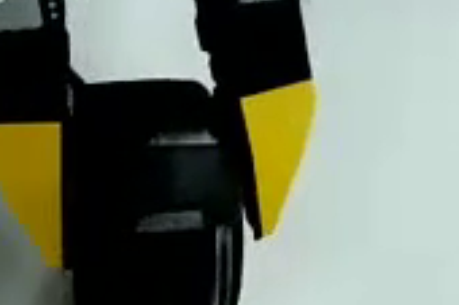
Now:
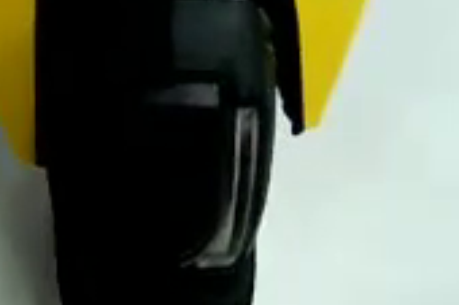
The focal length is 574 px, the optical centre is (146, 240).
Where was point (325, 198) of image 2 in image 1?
[287, 266]
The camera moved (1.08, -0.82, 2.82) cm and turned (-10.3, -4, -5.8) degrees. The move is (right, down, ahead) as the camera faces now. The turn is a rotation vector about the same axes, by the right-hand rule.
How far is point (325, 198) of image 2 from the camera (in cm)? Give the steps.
In image 1: (287, 266)
Lens distortion: too large to triangulate
Estimated depth ≈ 17.7 cm
